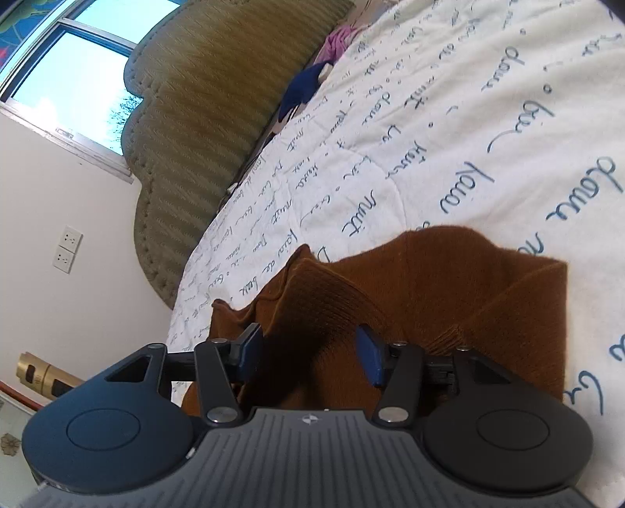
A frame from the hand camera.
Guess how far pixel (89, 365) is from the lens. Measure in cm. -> About 90.5 centimetres.
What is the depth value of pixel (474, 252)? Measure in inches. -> About 4.8 inches.
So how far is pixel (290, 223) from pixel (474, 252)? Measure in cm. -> About 24.4 centimetres.
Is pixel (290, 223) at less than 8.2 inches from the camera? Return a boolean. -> False
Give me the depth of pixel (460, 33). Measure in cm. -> About 20.9 centimetres.
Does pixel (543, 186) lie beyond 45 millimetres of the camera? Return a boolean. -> True
